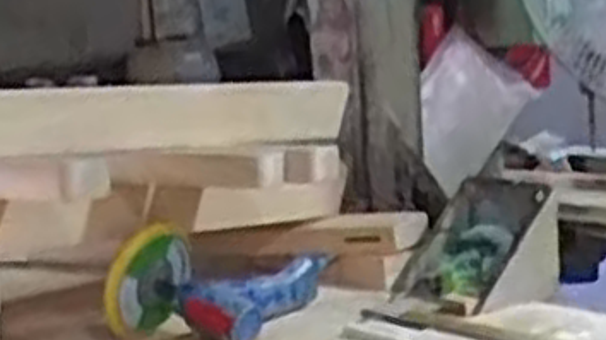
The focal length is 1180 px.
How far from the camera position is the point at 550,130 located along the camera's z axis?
6.824ft

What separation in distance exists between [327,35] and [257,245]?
28.3 cm

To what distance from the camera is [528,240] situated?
1.20 m

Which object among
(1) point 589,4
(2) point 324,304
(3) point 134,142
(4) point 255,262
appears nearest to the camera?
(3) point 134,142

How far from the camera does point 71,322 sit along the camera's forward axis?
1.27 meters

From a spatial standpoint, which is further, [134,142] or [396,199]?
[396,199]

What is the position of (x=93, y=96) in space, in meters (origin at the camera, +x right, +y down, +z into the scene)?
(-0.195, -0.068, 1.094)

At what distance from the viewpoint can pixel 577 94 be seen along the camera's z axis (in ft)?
6.64

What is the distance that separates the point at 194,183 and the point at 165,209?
0.04m

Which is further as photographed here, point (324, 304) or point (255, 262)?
point (255, 262)

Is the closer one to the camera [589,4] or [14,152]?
[14,152]

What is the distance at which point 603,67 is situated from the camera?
5.766 feet

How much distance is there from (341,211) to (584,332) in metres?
0.43

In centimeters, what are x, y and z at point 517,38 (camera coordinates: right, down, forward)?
(30.8, -18.8, 171.1)

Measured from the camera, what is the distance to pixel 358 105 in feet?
4.76

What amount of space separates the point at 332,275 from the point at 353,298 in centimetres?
4.5

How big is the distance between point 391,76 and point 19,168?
23.91 inches

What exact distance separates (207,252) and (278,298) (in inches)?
6.42

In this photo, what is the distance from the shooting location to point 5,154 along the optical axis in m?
1.00

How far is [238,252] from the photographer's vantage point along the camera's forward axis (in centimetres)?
138.1

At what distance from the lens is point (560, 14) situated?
5.500ft

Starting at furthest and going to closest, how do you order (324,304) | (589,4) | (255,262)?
1. (589,4)
2. (255,262)
3. (324,304)

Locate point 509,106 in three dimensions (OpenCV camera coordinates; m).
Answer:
(0.299, -0.091, 1.725)
